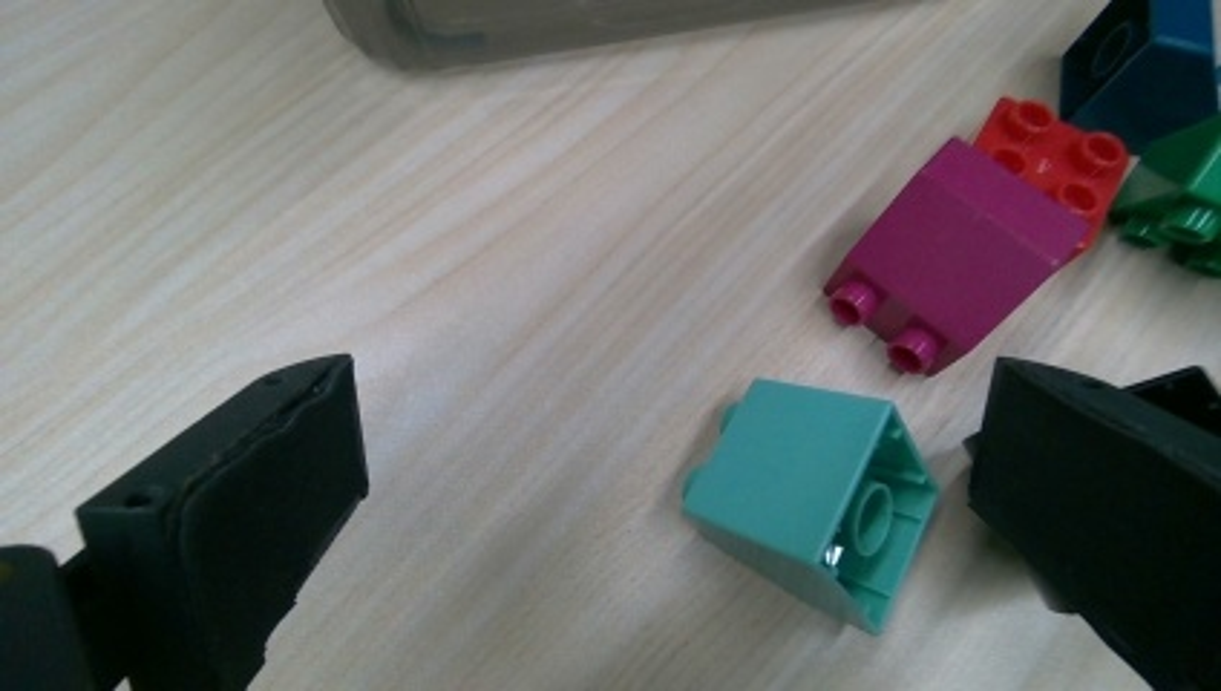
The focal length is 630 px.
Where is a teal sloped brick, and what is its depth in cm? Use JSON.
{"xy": [804, 499], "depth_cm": 10.4}
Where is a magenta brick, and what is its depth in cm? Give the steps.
Pixel: (957, 251)
Opposite edges: (896, 196), (1010, 310)
Size in pixels = √((1010 - 896)² + (310 - 196)²) = 161 px
Real size ≈ 3.2 cm
Depth = focal length · real size / size in pixels = 630 · 3.2 / 161 = 12.5 cm
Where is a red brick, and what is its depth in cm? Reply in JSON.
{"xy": [1058, 142], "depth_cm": 14.4}
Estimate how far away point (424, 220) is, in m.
0.16
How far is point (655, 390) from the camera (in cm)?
13.9
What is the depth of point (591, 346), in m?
0.14
